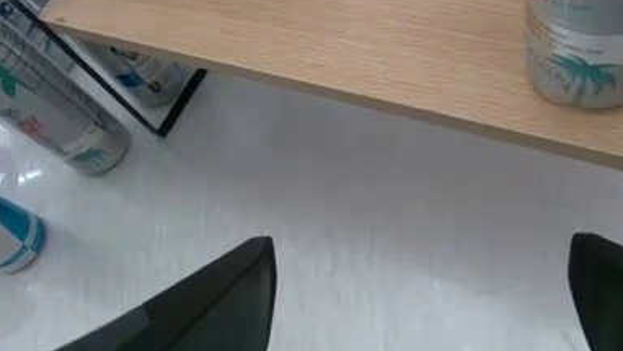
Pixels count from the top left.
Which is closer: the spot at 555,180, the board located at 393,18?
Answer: The board located at 393,18, it seems.
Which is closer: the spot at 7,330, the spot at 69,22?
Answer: The spot at 69,22, it seems.
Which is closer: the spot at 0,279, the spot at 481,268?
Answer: The spot at 481,268, it seems.
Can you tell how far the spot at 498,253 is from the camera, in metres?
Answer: The spot at 498,253 sits about 0.346 m away.
